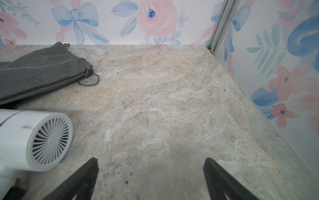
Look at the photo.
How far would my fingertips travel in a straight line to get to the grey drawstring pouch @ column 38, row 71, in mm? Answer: 338
